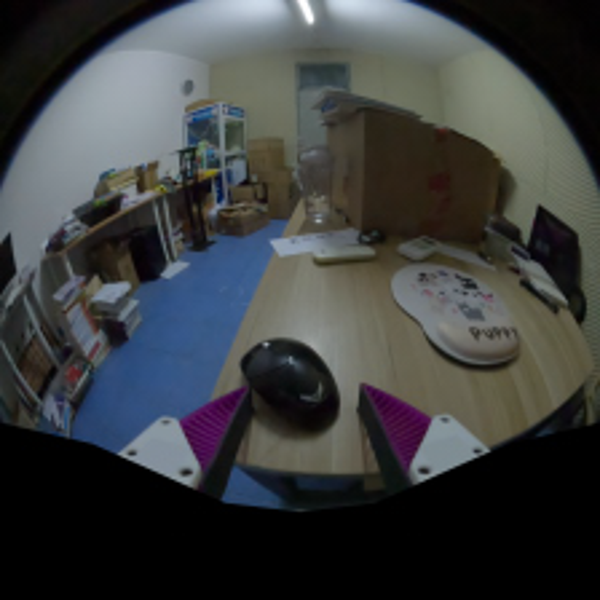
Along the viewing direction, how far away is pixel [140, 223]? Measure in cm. 204.4
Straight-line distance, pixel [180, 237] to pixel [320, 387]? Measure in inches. 106.1
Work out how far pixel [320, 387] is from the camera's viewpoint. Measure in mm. 179
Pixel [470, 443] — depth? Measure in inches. 2.6
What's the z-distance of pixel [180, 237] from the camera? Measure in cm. 236.0
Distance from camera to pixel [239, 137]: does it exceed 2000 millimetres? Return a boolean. True
